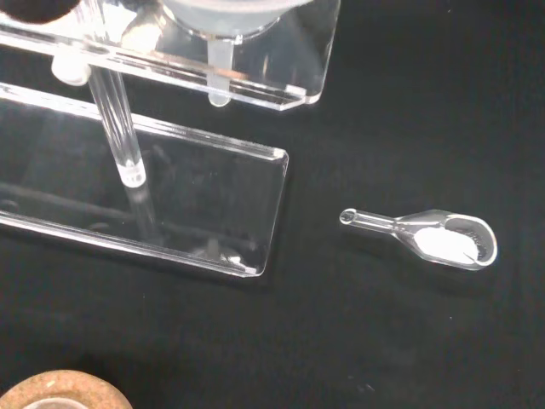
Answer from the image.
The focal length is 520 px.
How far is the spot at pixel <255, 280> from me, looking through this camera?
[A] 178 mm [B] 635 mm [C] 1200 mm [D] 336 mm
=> D
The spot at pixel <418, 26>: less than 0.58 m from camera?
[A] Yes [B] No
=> A
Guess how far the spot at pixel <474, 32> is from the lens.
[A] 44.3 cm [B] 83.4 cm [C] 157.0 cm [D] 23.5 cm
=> A
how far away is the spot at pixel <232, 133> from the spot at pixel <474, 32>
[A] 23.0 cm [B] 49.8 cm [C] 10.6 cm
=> A
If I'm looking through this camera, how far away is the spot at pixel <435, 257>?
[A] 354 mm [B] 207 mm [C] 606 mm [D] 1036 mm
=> A
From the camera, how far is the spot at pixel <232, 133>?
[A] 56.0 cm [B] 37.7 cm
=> B
